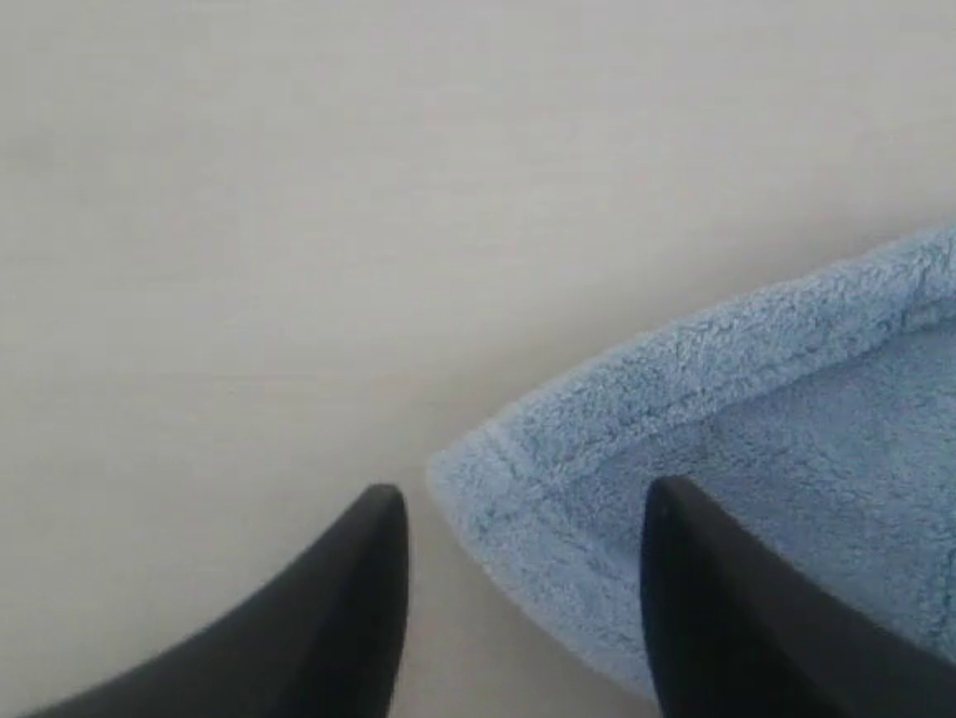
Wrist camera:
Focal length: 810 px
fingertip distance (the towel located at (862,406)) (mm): 102
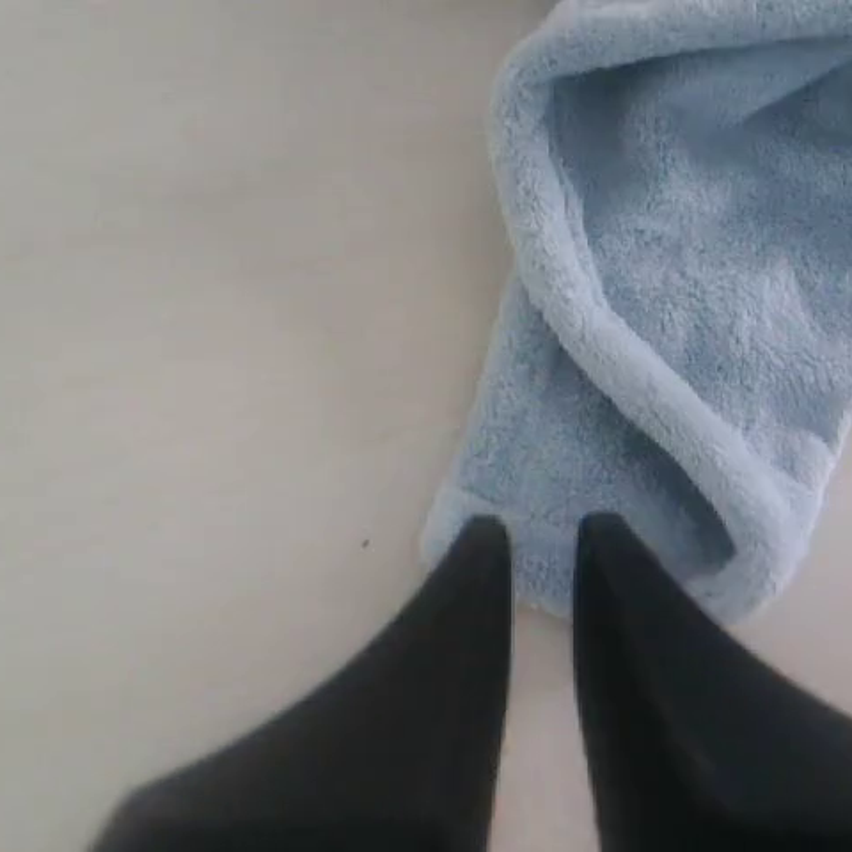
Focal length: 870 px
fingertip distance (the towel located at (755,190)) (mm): 192
